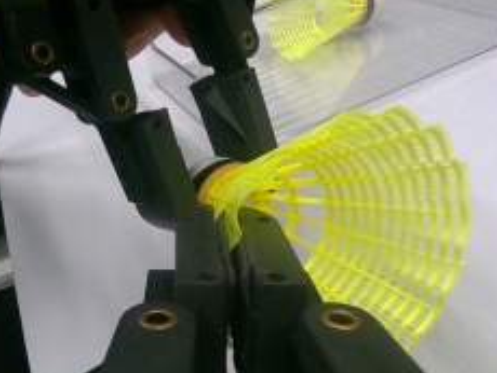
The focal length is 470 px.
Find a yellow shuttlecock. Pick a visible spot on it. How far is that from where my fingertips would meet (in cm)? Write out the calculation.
Where the fingertips would meet: pixel (221, 270), depth ≈ 11.2 cm
Yellow shuttlecock: pixel (325, 9), depth ≈ 31.4 cm
Ahead = object depth - fingertip depth = 31.4 - 11.2 = 20.2 cm
Right of the fingertips ≈ 8.6 cm
Down from the fingertips ≈ -16.1 cm
Distance = √(ahead² + right² + down²) = √(20.2² + 8.6² + (-16.1)²) = 27.2 cm
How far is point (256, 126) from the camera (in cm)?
15.8
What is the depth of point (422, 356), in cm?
15.5
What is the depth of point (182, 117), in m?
0.312
